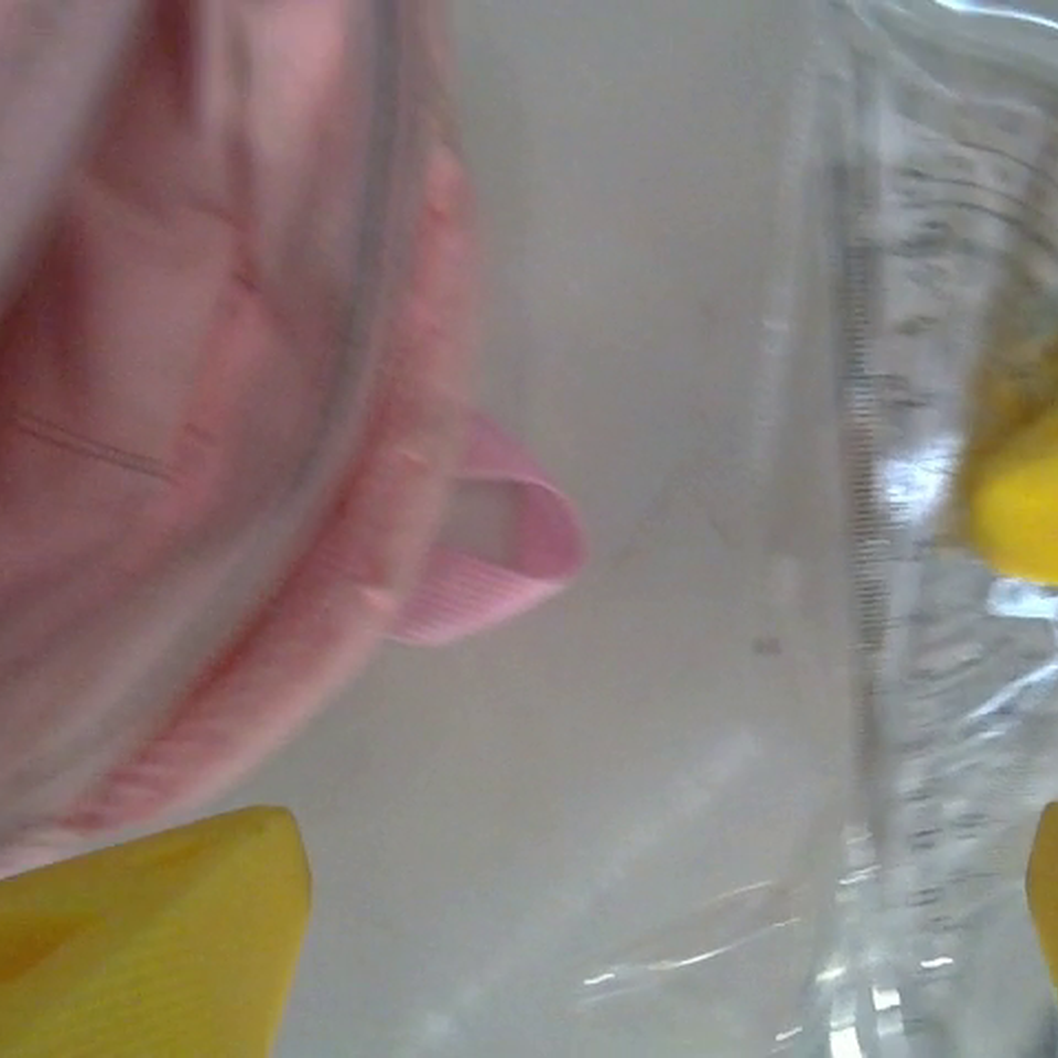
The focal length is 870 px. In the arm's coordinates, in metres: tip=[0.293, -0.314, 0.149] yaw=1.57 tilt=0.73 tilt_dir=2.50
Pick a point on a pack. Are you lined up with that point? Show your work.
Pack: at (918, 574)
Going straight down, the gripper lands at: (414, 730)
Error right in the image ≈ 0.160 m
Error up in the image ≈ 0.040 m
Image right, in the arm's axes = (cos(yaw), sin(yaw)) = (cos(1.57), sin(1.57)) = (0.001, 1.000)
Image up, in the arm's axes = (-sin(yaw), cos(yaw)) = (-1.000, 0.001)
Move = error right * image right + error up * image up = 0.160 * (0.001, 1.000) + 0.040 * (-1.000, 0.001) = (-0.040, 0.160) m
New position = tip + move = (0.293, -0.314) + (-0.040, 0.160) = (0.253, -0.154) m
Distance to move = sqrt((-0.040)^2 + 0.160^2) = 0.165 m
Lined up (within 0.02 m)? 0.165 >= 0.02, so no
